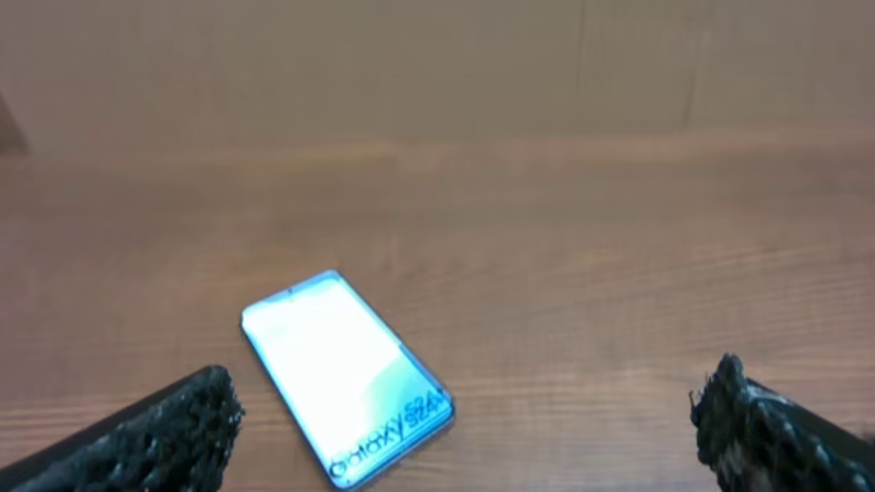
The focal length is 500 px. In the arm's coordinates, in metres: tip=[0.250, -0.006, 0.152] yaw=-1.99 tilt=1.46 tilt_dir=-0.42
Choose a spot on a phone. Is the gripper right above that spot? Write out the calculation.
Phone: at (370, 402)
Going straight down, the gripper lands: below the image
Offset right in the image ≈ -0.061 m
Offset up in the image ≈ 0.116 m
Image right, in the arm's axes = (cos(yaw), sin(yaw)) = (cos(-1.99), sin(-1.99)) = (-0.407, -0.913)
Image up, in the arm's axes = (-sin(yaw), cos(yaw)) = (0.913, -0.407)
Move = offset right × image right + offset up × image up = -0.061 × (-0.407, -0.913) + 0.116 × (0.913, -0.407) = (0.131, 0.008) m
Target = tip + move = (0.250, -0.006) + (0.131, 0.008) = (0.381, 0.002) m
Distance to move = √(0.131² + 0.008²) = 0.131 m
Lined up (within 0.02 m)? 0.131 ≥ 0.02, so no
